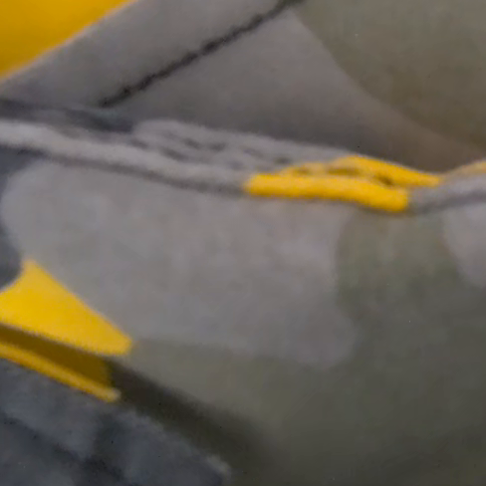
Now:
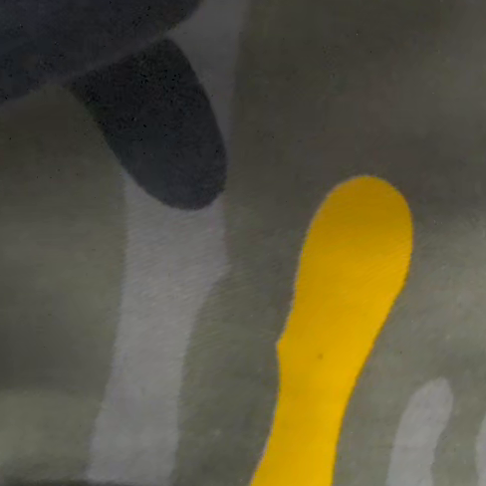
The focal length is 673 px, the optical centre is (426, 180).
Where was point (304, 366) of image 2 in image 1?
out of view
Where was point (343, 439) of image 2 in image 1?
out of view
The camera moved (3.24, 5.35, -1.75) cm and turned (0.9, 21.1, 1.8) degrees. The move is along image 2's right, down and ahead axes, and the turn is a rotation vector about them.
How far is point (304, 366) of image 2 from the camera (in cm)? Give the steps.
Match in image 1: out of view, so can't triangulate
Depth ≈ 11.5 cm
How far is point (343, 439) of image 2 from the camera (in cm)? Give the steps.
Match in image 1: out of view, so can't triangulate
Depth ≈ 11.8 cm
